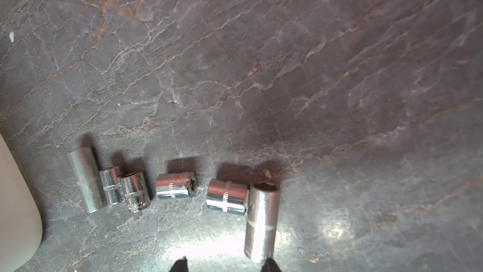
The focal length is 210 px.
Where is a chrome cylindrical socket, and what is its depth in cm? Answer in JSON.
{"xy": [264, 194], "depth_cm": 13.2}
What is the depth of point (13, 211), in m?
0.17
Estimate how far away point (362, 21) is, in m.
0.12
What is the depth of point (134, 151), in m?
0.17
